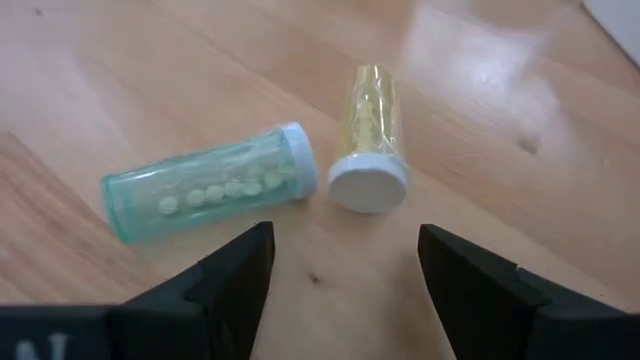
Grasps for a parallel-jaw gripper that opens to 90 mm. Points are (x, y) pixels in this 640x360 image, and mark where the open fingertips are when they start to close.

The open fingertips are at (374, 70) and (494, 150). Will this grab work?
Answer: No

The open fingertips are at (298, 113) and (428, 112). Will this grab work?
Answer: Yes

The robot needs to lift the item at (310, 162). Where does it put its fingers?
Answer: [[262, 124], [353, 265]]

